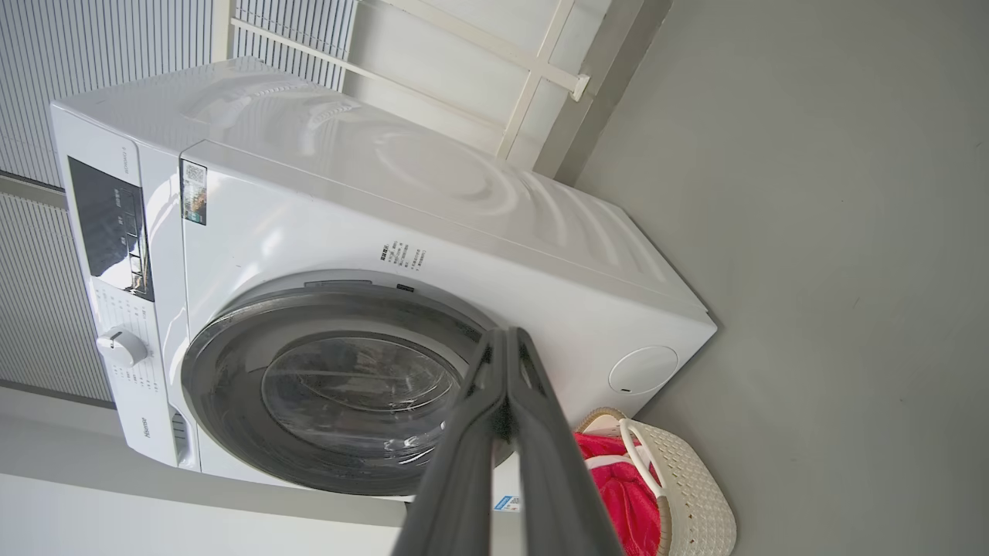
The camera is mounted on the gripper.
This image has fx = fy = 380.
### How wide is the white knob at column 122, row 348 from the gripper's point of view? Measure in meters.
About 0.052 m.

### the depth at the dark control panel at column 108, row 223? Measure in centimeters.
About 40.4 cm.

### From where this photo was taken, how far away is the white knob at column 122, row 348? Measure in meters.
About 0.478 m.

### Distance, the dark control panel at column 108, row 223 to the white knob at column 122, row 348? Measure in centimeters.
About 17.9 cm.

